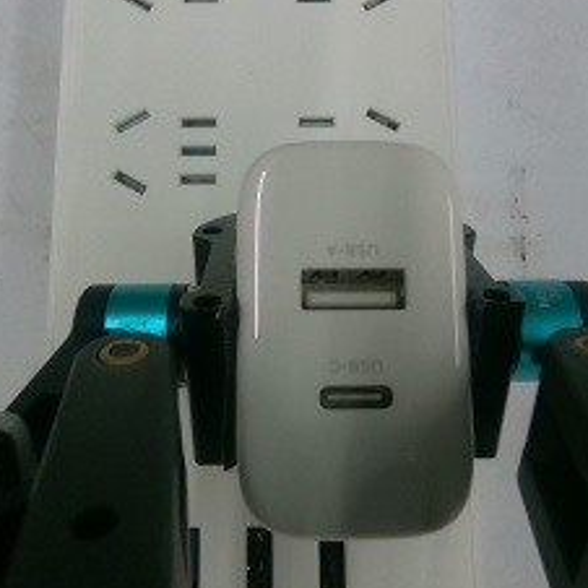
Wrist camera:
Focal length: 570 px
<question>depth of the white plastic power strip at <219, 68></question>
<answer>~123 mm</answer>
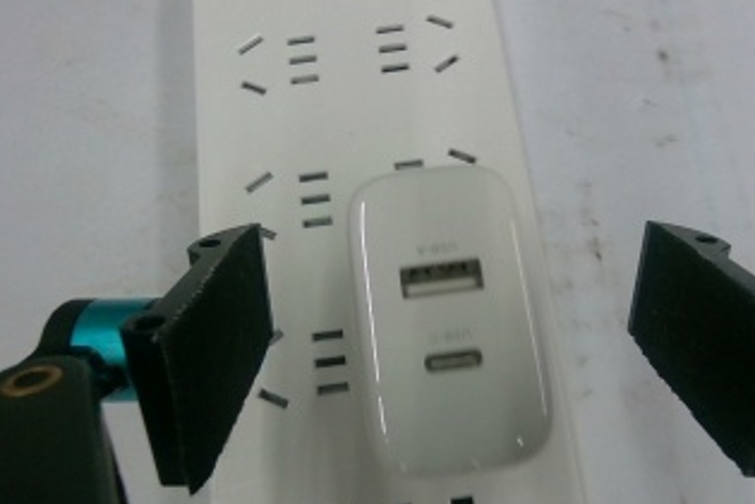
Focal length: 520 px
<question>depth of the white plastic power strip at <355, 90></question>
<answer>~142 mm</answer>
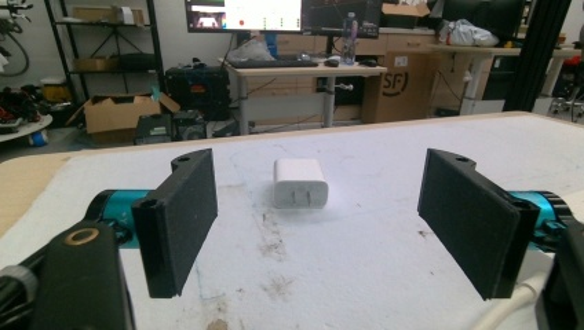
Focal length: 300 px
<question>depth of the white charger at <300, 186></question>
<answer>~254 mm</answer>
